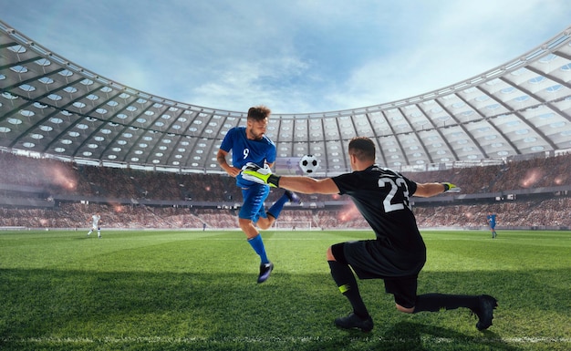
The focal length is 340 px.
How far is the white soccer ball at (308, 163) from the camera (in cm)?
518.0
